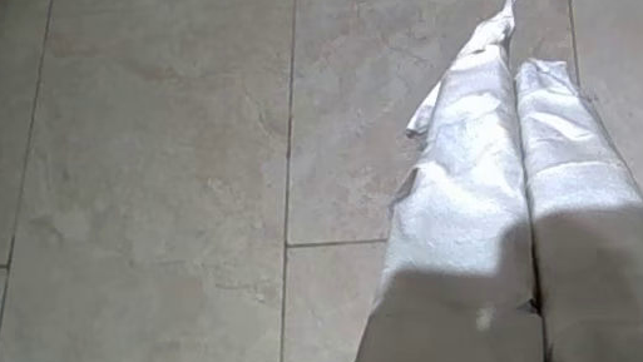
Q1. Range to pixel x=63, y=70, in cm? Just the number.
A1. 112.1

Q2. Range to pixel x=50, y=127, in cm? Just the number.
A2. 110.2

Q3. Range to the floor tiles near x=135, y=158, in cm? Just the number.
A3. 105.4

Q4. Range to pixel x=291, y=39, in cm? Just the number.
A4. 104.0

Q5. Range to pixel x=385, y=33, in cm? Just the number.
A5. 100.7

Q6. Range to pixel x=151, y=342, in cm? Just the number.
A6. 98.3

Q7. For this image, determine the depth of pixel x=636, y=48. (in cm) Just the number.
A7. 90.7

